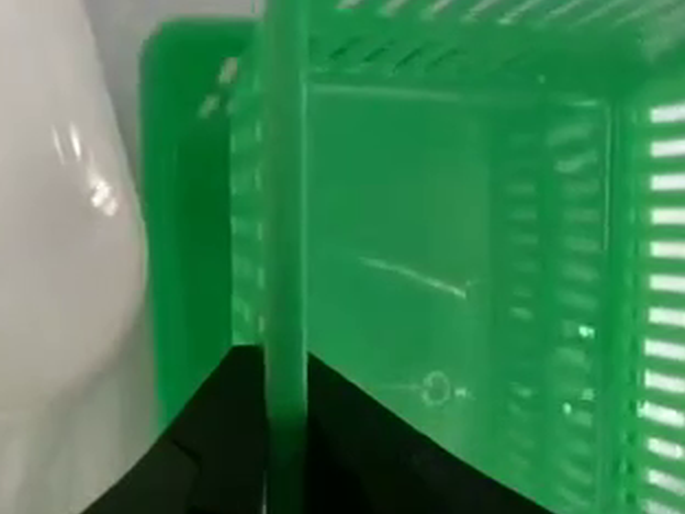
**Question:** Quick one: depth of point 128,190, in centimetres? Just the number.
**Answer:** 18.3

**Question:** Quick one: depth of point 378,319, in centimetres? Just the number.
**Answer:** 17.9

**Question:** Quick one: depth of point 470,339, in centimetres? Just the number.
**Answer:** 18.9

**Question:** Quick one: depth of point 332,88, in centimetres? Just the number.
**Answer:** 17.1

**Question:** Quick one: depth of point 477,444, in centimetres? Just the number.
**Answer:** 19.1

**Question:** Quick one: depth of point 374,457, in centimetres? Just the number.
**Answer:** 7.3

